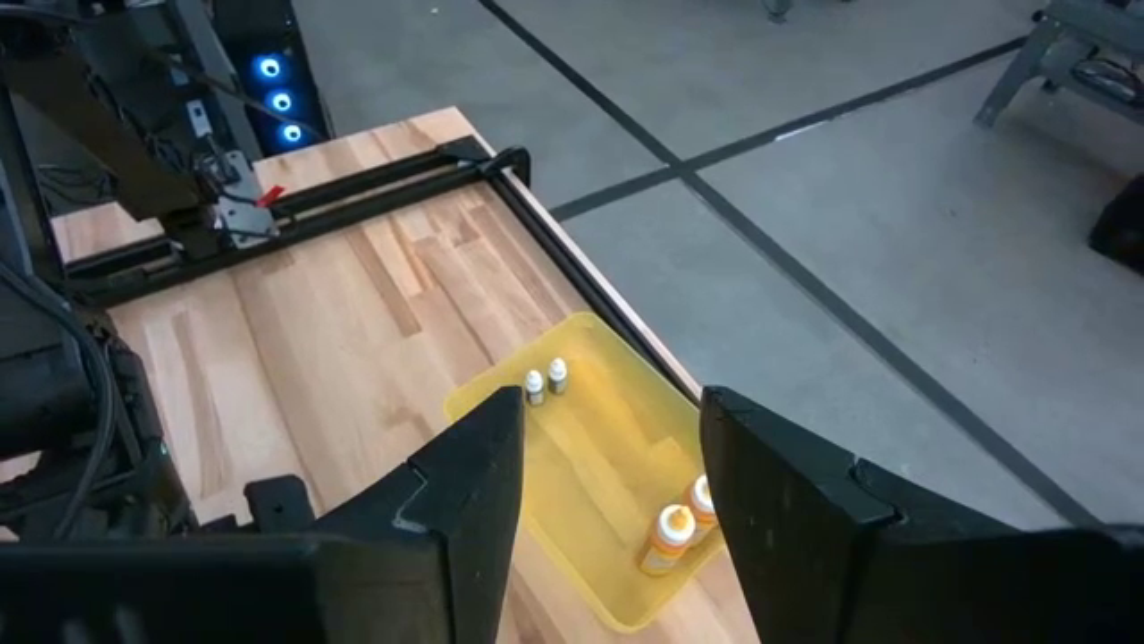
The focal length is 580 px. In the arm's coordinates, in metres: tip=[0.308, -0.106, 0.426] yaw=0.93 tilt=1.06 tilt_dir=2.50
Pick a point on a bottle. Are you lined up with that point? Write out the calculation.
Bottle: at (672, 530)
Going straight down, the gripper lands: below the image
Error right in the image ≈ 0.072 m
Error up in the image ≈ 0.104 m
Image right, in the arm's axes = (cos(yaw), sin(yaw)) = (cos(0.93), sin(0.93)) = (0.598, 0.802)
Image up, in the arm's axes = (-sin(yaw), cos(yaw)) = (-0.802, 0.598)
Move = error right × image right + error up × image up = 0.072 × (0.598, 0.802) + 0.104 × (-0.802, 0.598) = (-0.040, 0.120) m
Goal = tip + move = (0.308, -0.106) + (-0.040, 0.120) = (0.268, 0.014) m
Length of the move = √((-0.040)² + 0.120²) = 0.126 m
Lined up (within 0.02 m)? 0.126 ≥ 0.02, so no
